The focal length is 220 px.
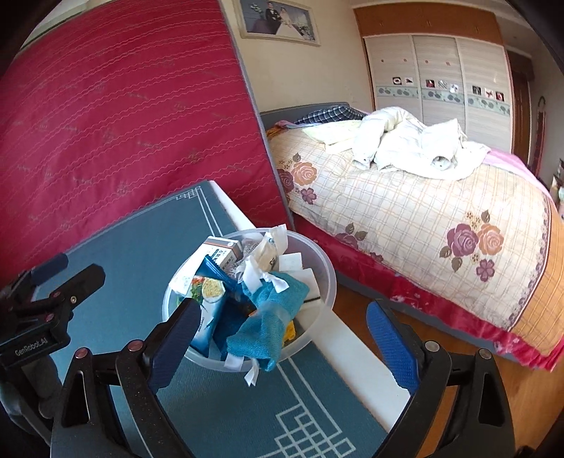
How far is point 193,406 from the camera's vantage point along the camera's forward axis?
6.73 inches

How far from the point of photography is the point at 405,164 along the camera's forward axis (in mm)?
763

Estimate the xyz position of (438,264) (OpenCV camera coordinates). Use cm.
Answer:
(58.6, 9.6, 65.8)

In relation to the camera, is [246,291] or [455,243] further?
[455,243]

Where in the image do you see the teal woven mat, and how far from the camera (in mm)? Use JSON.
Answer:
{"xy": [141, 246], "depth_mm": 440}

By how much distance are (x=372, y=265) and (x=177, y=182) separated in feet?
2.851

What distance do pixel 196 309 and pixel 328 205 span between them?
93.1cm

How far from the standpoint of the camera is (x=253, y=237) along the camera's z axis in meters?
0.353

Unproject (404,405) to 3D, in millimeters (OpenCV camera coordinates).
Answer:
(121, 165, 141)

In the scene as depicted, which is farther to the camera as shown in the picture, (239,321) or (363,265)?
(363,265)

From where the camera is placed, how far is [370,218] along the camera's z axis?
85.6 centimetres

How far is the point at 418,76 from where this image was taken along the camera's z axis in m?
2.005

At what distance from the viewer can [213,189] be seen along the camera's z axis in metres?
0.624

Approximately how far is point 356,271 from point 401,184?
17.51 inches

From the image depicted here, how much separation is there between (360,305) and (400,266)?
0.321 m

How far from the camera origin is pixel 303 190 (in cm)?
102.0

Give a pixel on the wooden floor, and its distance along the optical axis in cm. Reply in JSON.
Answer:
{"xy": [356, 314], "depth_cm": 96.3}

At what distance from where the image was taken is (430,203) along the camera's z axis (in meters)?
0.698

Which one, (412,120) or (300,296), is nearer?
(300,296)
